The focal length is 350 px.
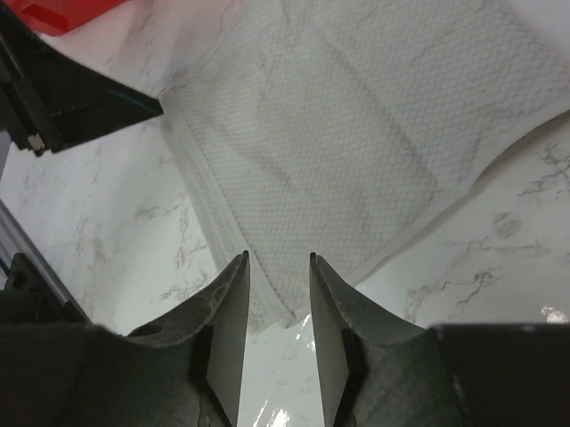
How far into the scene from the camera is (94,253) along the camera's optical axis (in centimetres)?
40.1

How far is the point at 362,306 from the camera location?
0.09 metres

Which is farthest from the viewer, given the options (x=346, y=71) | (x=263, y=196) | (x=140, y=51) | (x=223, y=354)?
(x=140, y=51)

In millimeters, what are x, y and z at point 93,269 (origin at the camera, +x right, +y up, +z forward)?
(-221, -65, 401)

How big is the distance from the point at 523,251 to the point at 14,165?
0.67 m

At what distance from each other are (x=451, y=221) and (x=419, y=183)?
0.093ft

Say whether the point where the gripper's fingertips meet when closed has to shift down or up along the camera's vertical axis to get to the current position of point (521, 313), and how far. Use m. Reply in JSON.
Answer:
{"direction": "down", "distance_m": 0.030}

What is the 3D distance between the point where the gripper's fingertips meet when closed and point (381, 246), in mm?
95

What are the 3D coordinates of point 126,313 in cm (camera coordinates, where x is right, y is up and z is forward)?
(-16.3, -10.3, 36.0)

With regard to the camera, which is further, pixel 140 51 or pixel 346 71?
pixel 140 51

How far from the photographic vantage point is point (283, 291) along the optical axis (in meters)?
0.26

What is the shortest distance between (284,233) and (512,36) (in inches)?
7.16

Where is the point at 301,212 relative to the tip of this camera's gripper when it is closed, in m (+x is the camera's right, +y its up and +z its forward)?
(0.015, 0.022, 0.104)

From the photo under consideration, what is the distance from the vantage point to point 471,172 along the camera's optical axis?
0.639 feet

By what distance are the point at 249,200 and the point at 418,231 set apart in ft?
0.43

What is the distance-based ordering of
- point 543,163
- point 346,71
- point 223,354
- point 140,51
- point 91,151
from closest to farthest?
point 223,354 < point 543,163 < point 346,71 < point 140,51 < point 91,151

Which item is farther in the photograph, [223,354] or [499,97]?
[499,97]

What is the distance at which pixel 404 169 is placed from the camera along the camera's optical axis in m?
0.21

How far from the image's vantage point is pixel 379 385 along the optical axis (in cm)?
5.3

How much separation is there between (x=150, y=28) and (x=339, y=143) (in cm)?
27.4

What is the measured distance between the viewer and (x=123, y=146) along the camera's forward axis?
0.39m

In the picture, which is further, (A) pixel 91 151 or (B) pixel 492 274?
(A) pixel 91 151

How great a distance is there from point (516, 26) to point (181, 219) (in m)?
0.28

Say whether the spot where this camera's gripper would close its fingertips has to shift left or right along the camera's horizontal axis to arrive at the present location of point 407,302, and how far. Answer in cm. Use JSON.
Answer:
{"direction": "right", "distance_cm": 7.6}

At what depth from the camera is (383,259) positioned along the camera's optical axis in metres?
0.22

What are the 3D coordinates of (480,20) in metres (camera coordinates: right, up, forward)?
(0.113, 0.111, 0.198)

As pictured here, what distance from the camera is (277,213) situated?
0.868 feet
